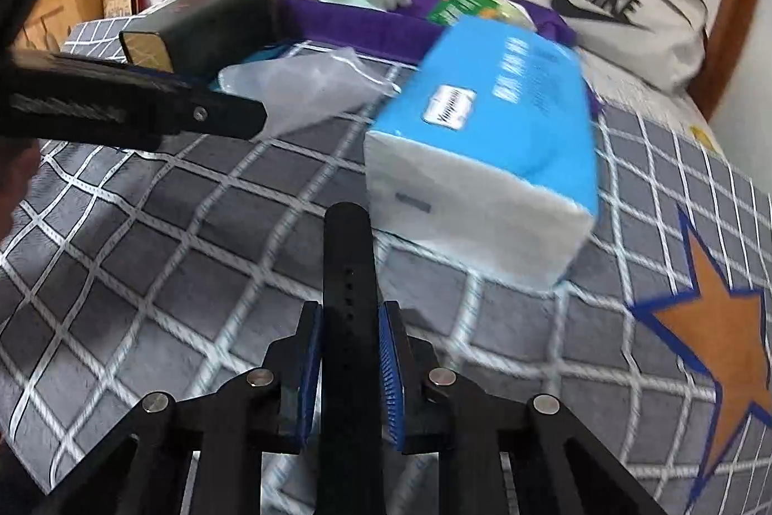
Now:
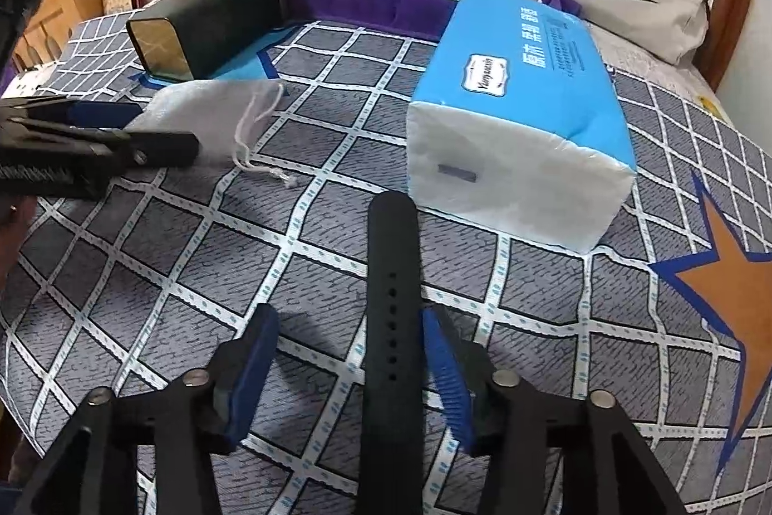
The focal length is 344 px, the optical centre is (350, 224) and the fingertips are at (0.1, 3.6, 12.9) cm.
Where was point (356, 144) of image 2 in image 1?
[336, 175]
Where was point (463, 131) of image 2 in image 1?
[416, 163]
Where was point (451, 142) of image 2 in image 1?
[405, 172]
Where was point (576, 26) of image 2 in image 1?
[566, 58]
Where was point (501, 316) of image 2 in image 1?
[470, 354]
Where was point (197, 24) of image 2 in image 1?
[188, 40]
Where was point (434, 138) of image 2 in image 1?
[390, 167]
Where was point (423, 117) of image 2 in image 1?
[379, 147]
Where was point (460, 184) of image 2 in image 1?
[416, 213]
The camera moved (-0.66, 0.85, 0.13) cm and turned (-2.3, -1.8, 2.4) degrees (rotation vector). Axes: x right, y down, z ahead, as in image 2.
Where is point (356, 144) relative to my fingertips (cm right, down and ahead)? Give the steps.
In image 1: (336, 175)
Lens distortion: small
Corrected for the turn = (336, 175) rotated by (2.3, 1.8, -2.4) degrees = (344, 161)
Disparity in y = 161 - 144 = 17 px
Pixels from centre = 161 - 224 = -63 px
Depth = (focal length · move down - pixels from centre · move ahead) / disparity = (344 · 0.85 - (-63) · 0.13) / 17 = (292.4 - (-8.19)) / 17 = 300.59 / 17 = 17.7 cm
Right of the camera = (x - centre x) · depth / focal length = (356 - 350) · 17.7 / 344 = 0.3 cm
Down from the camera = (y - centre y) · depth / focal length = (144 - 224) · 17.7 / 344 = -4.1 cm
Offset = (right, down, depth) - fingertips = (0.3, -4.1, 17.7) - (0.1, 3.6, 12.9) = (0.2, -7.7, 4.8) cm
Between the fingers? no
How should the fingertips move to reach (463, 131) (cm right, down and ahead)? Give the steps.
In image 1: (416, 163)
Lens distortion: too large to triangulate
Estimated depth ≈ 11.0 cm
Right of the camera ≈ 3.9 cm
Down from the camera ≈ -3.2 cm
Offset = (right, down, depth) - fingertips = (3.9, -3.2, 11.0) - (0.1, 3.6, 12.9) = (3.8, -6.8, -1.9) cm
Between the fingers? no
